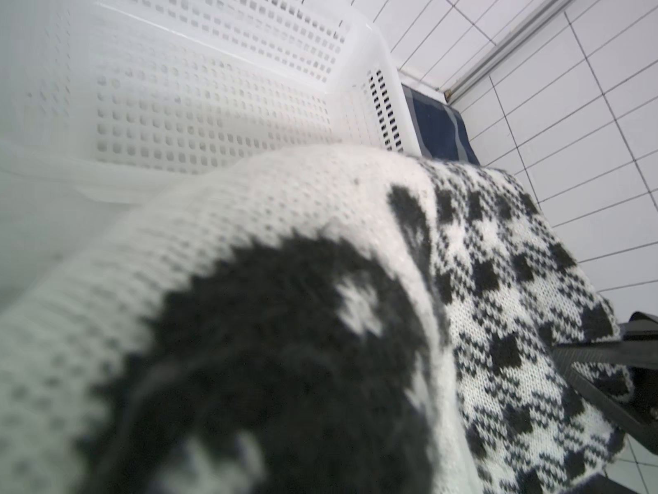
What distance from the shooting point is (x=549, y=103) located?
21.66 inches

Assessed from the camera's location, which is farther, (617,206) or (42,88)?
(617,206)

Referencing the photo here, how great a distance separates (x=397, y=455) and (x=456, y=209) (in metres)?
0.127

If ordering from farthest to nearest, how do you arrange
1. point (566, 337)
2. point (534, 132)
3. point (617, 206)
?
point (534, 132)
point (617, 206)
point (566, 337)

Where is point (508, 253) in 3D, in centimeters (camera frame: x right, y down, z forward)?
(11.8, 0.4, 17.5)

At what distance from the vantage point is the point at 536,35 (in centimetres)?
55.2

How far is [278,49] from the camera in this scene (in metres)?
0.373

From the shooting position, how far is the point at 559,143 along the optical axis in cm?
54.5

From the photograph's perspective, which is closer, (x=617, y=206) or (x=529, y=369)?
(x=529, y=369)

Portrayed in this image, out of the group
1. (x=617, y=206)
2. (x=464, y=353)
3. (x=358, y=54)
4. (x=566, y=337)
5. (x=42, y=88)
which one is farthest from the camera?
(x=617, y=206)

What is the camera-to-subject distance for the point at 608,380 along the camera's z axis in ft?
0.568

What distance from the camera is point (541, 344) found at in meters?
0.176

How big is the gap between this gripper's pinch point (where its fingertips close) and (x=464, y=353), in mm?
99

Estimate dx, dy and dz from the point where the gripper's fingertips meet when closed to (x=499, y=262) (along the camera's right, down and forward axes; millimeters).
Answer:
(103, -41, 75)

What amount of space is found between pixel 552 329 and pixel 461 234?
0.100m

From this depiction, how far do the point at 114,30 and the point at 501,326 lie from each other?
1.386 feet

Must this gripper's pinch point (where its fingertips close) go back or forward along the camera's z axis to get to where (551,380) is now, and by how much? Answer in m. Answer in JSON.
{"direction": "forward", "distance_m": 0.078}

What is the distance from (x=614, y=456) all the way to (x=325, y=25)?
1.591 feet

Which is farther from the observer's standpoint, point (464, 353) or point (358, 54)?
point (358, 54)

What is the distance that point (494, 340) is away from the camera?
16.6 centimetres

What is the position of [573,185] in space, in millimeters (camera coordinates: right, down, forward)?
(498, -117, 534)

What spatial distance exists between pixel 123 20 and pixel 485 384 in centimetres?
44.3

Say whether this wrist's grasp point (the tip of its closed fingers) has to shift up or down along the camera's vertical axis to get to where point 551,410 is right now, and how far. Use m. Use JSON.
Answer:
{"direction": "down", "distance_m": 0.049}

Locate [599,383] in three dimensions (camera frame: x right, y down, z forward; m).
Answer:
(0.180, 0.085, 0.173)

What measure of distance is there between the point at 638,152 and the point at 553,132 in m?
0.139

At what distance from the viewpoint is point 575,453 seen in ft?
0.566

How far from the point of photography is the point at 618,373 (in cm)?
16.6
